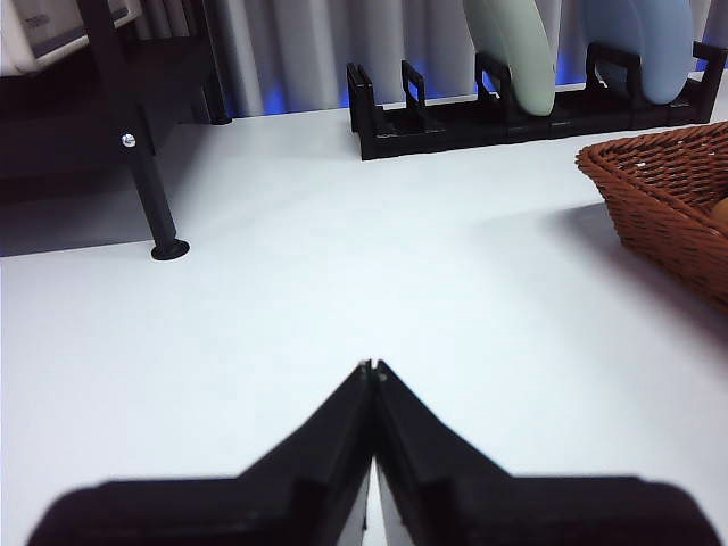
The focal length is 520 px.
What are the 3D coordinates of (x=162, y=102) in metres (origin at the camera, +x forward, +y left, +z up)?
(0.409, 0.166, 0.135)

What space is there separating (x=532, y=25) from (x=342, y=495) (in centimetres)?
51.6

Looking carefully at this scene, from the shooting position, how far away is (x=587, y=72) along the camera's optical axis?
2.192 ft

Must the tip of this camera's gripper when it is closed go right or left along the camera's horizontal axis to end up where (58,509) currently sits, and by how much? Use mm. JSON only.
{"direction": "left", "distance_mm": 32}

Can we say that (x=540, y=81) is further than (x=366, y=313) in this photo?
Yes

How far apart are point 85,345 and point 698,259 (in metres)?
0.367

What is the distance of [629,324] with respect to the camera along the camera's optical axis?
308 mm

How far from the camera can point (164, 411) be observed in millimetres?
270

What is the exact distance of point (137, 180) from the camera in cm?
36.9

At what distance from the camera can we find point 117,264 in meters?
0.401

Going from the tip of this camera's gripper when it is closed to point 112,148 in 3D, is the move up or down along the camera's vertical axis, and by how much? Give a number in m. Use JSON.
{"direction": "up", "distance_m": 0.111}

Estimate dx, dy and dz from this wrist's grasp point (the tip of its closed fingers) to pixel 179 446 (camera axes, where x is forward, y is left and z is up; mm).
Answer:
(119, 93, -57)

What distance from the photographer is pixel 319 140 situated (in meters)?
0.627

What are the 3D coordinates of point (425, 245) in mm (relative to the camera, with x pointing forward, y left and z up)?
(400, -42, 22)

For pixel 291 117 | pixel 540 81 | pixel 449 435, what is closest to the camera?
pixel 449 435

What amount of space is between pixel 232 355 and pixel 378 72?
57.6 centimetres

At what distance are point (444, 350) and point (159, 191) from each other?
24.2 cm

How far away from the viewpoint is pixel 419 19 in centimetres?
74.2

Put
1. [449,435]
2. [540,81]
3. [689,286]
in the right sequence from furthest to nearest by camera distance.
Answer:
1. [540,81]
2. [689,286]
3. [449,435]

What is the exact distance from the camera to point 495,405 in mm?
262

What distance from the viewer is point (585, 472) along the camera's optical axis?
0.747 feet

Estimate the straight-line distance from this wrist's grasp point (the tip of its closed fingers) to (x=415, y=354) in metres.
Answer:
0.167

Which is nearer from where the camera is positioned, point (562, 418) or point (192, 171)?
point (562, 418)

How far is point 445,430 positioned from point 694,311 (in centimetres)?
28.9

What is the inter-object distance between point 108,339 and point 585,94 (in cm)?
60.4

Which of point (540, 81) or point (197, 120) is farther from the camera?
point (197, 120)

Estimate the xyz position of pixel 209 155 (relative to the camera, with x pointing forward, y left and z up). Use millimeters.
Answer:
(604, 189, 138)
